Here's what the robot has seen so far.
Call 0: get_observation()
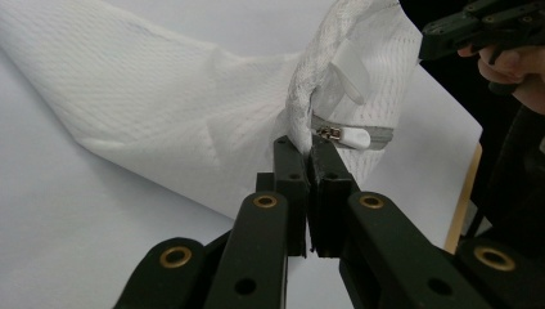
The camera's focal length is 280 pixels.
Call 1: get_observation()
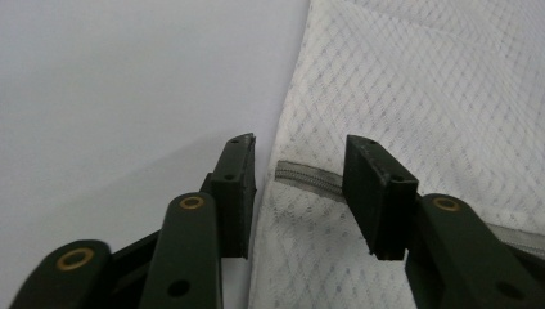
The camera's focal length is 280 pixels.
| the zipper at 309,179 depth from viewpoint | 11.1 cm |
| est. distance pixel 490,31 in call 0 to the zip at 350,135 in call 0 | 16.5 cm |
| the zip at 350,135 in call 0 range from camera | 13.5 cm |
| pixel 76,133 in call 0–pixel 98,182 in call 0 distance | 3.7 cm |
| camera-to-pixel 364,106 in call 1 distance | 13.8 cm |
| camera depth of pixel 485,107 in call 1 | 16.4 cm |
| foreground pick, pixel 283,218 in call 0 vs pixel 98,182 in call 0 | Pixel 283,218 in call 0 |
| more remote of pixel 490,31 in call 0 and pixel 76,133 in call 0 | Pixel 490,31 in call 0 |
